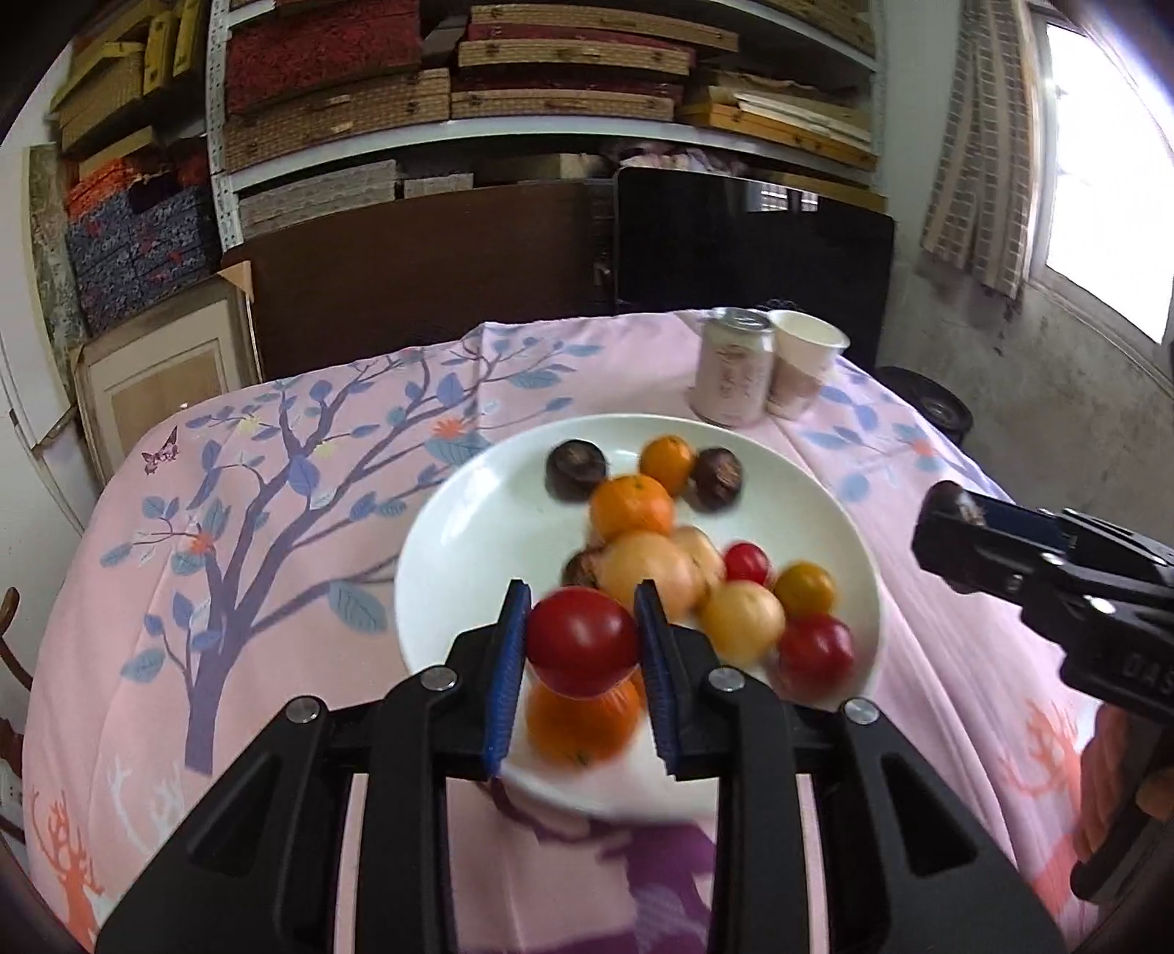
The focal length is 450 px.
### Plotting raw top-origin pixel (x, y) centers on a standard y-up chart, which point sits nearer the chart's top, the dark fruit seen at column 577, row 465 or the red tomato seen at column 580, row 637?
The red tomato.

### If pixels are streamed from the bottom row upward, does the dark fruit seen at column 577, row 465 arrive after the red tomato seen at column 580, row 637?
Yes.

